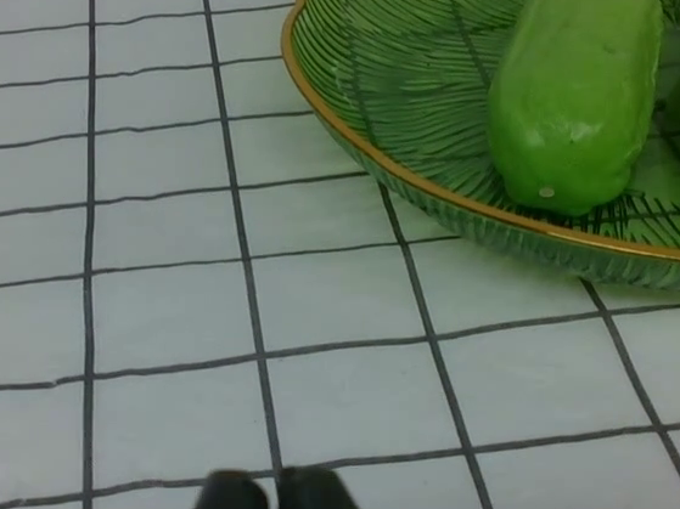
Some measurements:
which one is more distant the green plate at (389, 10) or the spot at pixel (135, 374) -> the green plate at (389, 10)
What distance is the spot at pixel (302, 142) from the camera at in inches? A rough figure will do. -> 15 in
In this picture, how far from the camera is the spot at pixel (107, 147) in inches? A rough figure will do. -> 15 in
I want to know how far the spot at pixel (621, 450) is from the camera. (in inches) A rough figure will do. -> 11 in
checking depth order, the spot at pixel (498, 357) or the spot at pixel (375, 1) nearer the camera? -> the spot at pixel (498, 357)
Along the viewing direction, how far away is the spot at pixel (319, 270) in inches? A rough figure will do. -> 13 in
